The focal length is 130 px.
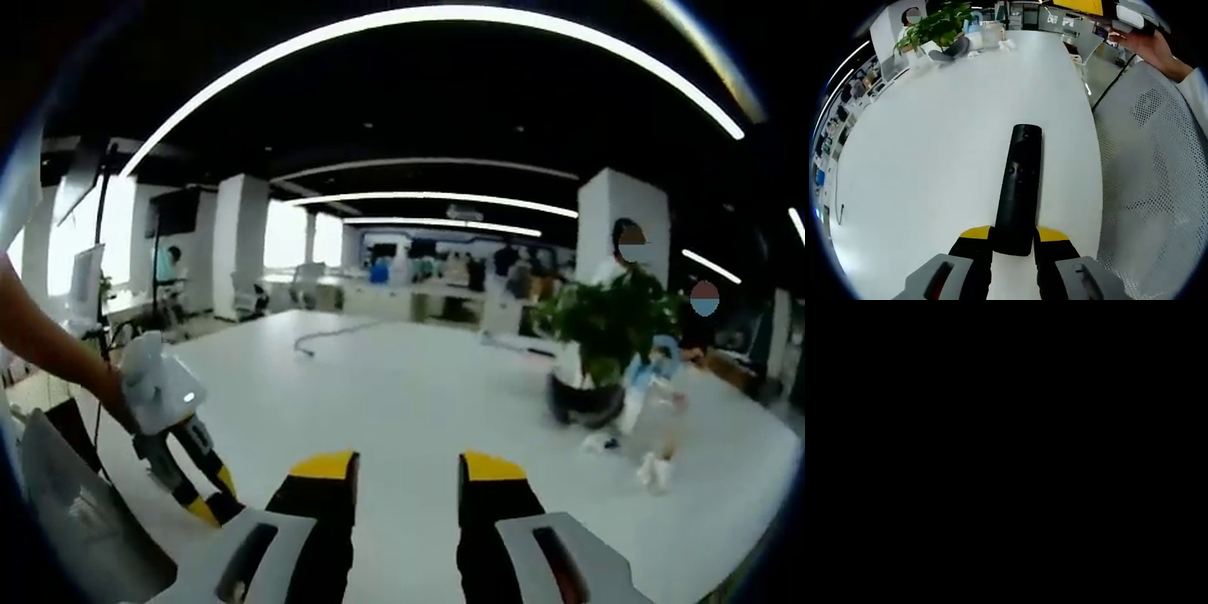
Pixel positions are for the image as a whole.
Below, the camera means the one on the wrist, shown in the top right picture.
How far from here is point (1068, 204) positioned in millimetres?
133

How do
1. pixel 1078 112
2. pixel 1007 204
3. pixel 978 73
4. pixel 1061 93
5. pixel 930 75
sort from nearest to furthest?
pixel 1007 204
pixel 1078 112
pixel 1061 93
pixel 978 73
pixel 930 75

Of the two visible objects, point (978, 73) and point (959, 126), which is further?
point (978, 73)

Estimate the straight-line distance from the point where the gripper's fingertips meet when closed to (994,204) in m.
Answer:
0.023

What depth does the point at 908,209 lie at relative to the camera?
128 millimetres

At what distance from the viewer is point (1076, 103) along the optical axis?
0.211m

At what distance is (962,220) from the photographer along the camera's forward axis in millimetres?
127

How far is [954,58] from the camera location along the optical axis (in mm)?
352

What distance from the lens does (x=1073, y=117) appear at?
193 mm

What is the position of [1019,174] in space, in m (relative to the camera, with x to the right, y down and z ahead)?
(0.004, 0.013, 0.119)

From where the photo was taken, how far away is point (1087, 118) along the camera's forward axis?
193 millimetres

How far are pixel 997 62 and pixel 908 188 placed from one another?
380 mm

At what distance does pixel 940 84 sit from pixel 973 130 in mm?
224

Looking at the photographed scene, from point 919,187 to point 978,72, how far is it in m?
0.298

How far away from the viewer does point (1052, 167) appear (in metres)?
0.154

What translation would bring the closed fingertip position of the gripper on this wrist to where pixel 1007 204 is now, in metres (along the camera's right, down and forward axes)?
(-0.004, -0.012, -0.013)

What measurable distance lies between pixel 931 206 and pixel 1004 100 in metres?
0.199

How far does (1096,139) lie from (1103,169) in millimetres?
48

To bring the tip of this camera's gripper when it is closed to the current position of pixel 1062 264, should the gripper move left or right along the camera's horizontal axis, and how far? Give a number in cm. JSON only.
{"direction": "right", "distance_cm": 2.7}

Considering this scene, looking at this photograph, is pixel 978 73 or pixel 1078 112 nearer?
pixel 1078 112

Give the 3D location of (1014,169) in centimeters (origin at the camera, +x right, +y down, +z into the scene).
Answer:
(-0.1, 0.8, 12.2)

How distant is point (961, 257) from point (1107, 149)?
0.222 metres

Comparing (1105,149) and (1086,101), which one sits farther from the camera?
(1086,101)

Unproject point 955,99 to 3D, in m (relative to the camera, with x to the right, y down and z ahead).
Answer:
(-0.121, -0.122, 0.224)

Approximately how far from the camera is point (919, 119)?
0.205m

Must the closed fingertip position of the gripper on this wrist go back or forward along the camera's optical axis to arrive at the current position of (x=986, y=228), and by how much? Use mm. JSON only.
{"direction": "back", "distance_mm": 27}

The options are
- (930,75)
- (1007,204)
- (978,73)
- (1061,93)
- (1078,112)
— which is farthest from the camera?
(930,75)
